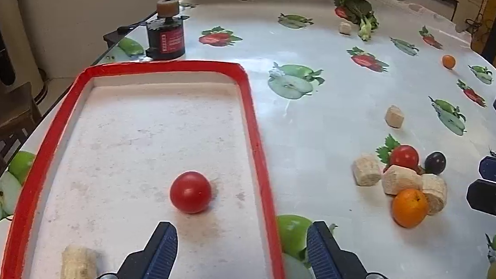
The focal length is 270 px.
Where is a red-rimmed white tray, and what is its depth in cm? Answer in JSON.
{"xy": [128, 127], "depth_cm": 27.4}
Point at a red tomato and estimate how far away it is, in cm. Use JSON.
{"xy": [189, 193], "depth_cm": 20.0}
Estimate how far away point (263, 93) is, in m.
0.338
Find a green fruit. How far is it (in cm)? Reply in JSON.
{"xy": [23, 160], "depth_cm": 22.1}
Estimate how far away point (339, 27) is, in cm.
51.2
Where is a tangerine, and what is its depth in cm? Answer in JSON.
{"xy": [410, 205], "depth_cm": 20.1}
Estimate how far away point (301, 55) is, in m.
0.418
